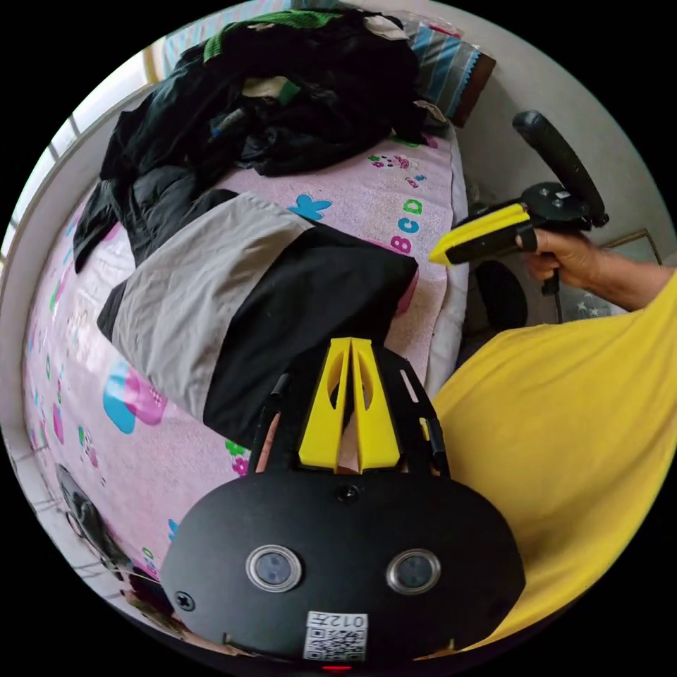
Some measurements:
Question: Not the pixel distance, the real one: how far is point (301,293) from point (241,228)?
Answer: 0.150 m.

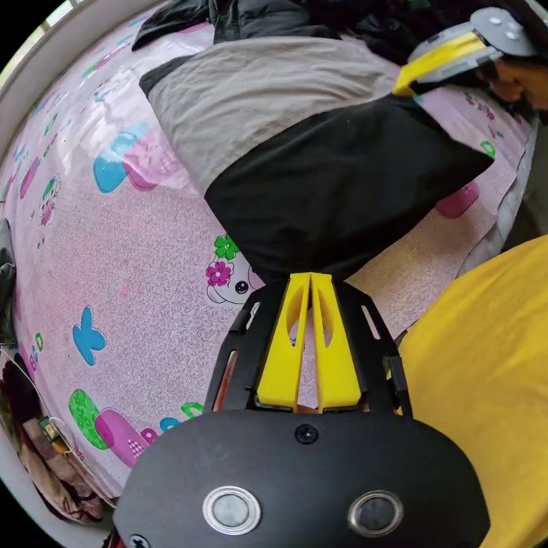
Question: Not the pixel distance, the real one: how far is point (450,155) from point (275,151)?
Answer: 0.207 m.

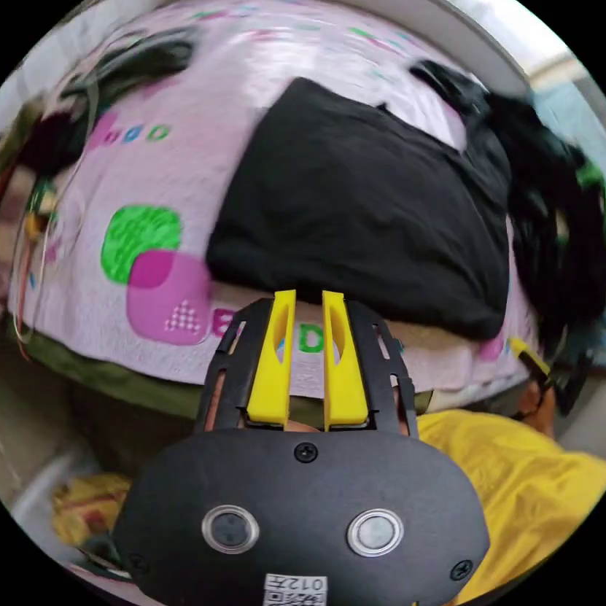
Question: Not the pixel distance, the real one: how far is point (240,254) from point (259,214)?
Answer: 0.054 m.

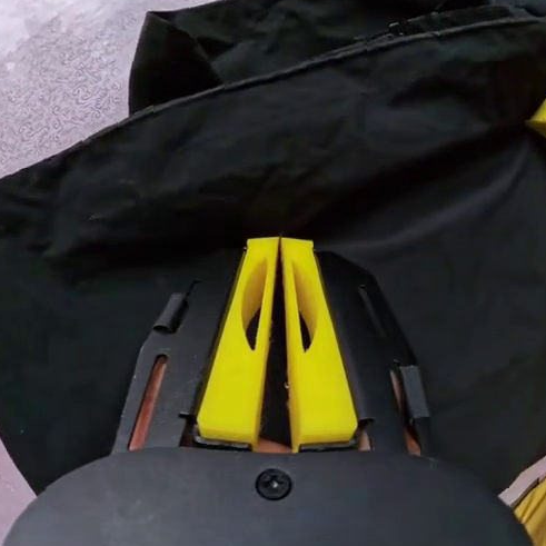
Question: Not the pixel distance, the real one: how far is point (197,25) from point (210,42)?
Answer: 0.016 m.

